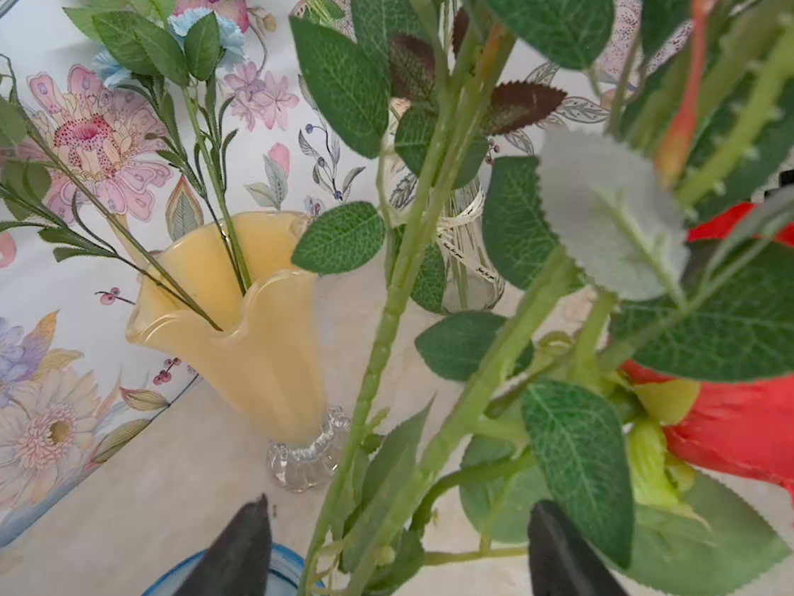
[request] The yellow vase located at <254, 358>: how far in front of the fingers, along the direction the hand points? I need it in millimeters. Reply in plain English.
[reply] To be level with the yellow vase located at <254, 358>, the gripper must still advance 207 mm.
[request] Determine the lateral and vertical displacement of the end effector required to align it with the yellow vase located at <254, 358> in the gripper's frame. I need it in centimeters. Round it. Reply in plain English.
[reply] The alignment correction needed for the yellow vase located at <254, 358> in the tool frame is 10 cm left and 12 cm down.
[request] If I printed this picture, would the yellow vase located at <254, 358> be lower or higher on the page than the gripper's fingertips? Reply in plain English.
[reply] The yellow vase located at <254, 358> is higher in the picture.
